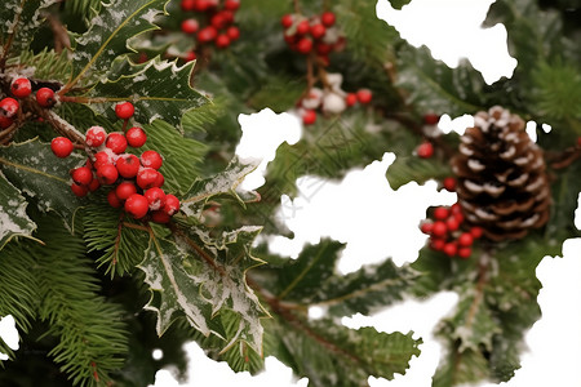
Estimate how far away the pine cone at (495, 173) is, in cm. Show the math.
Edges: (499, 106), (499, 241)
Actual span: about 7.0 cm
Apparent span = 241 - 106 = 135 px
Focal length: about 1870 px
Distance from the camera = focal length * actual span / apparent span = 1870 * 7.0 / 135 = 97.0 cm
